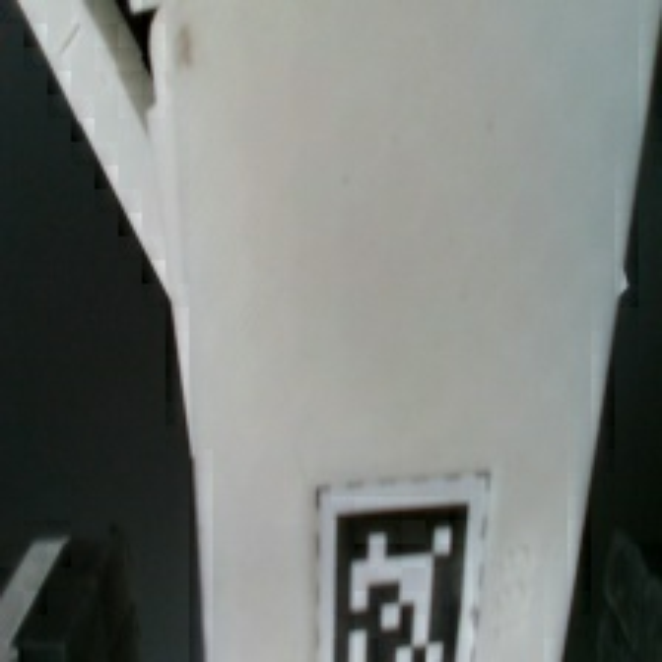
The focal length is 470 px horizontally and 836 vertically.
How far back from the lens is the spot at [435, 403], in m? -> around 0.068 m
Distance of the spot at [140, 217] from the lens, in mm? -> around 200 mm
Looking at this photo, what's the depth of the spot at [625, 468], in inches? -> around 10.7 in
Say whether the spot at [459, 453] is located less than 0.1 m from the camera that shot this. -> yes
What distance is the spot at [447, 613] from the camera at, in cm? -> around 7.6 cm
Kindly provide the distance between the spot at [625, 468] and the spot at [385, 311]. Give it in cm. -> around 26.5 cm
